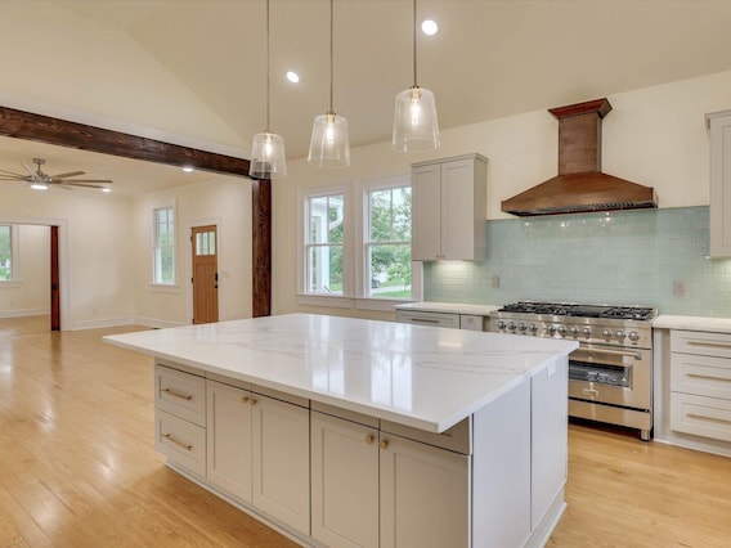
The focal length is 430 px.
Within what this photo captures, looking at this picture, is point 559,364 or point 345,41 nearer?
point 559,364

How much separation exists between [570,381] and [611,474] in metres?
0.88

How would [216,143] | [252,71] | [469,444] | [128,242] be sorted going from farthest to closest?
[128,242], [216,143], [252,71], [469,444]

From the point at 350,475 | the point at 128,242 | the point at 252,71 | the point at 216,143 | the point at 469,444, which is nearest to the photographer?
the point at 469,444

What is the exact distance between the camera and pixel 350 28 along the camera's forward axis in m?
3.93

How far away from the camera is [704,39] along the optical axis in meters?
3.04

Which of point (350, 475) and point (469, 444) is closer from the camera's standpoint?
point (469, 444)

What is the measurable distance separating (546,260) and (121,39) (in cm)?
517

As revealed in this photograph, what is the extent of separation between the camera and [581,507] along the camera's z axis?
230cm

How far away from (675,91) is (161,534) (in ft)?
15.2

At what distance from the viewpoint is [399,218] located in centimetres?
515

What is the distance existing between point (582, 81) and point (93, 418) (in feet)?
16.7

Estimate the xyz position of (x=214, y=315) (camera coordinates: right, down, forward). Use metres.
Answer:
(-2.69, 0.75, 7.83)

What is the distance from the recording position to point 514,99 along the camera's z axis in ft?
13.3

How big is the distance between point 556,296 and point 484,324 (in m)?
0.76

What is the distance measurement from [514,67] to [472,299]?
2.23 m

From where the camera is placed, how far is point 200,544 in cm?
206

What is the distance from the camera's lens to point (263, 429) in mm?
2027

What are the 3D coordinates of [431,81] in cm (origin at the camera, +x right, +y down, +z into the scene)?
(65, -187, 417)

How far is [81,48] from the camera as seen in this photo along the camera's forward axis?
4.69 metres

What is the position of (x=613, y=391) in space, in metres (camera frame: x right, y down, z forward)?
(1.91, 0.91, 3.26)

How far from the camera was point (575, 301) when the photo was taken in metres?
3.92

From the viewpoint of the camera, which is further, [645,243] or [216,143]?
[216,143]
